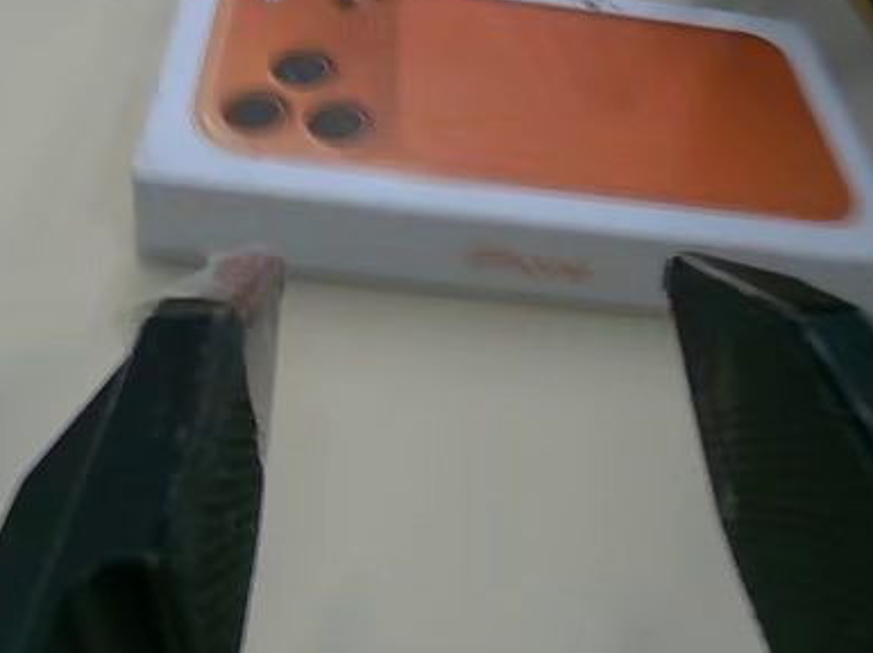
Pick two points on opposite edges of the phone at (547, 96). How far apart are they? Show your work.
Real span ~ 15.2 cm
Edges: (207, 54), (819, 130)
Apparent span = sqrt((819 - 207)**2 + (130 - 54)**2) = 617 px
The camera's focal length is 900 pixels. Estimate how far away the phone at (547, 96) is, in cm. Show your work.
Depth = focal length * real span / apparent span = 900 * 15.2 / 617 = 22.2 cm
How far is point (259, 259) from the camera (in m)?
0.10
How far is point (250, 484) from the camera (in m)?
0.08
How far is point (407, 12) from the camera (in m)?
0.22
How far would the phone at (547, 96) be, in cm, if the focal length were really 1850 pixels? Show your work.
Depth = focal length * real span / apparent span = 1850 * 15.2 / 617 = 45.6 cm
